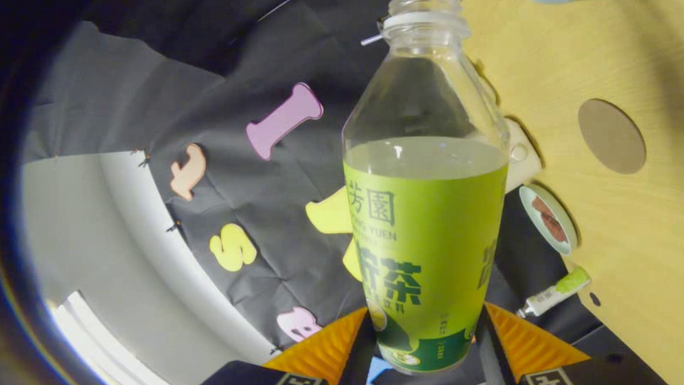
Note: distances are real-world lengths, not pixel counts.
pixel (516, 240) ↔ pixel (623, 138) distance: 57.1 cm
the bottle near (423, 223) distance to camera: 7.8 cm
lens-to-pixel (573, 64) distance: 18.4 cm
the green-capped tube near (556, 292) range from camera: 42.0 cm
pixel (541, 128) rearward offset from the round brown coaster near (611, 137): 19.3 cm
